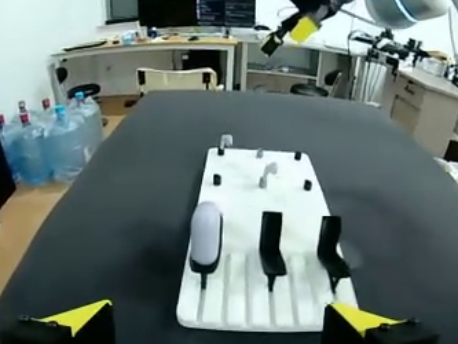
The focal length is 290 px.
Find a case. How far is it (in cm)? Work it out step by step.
Location: (204, 237)
Edge pixels: (205, 201), (205, 274)
Apparent size = 274 - 201 = 73 px
Real size ≈ 6.1 cm
Depth = focal length * real size / apparent size = 290 * 6.1 / 73 = 24.2 cm
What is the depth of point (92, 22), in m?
2.475
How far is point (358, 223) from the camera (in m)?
0.331
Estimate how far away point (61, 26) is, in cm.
211.5
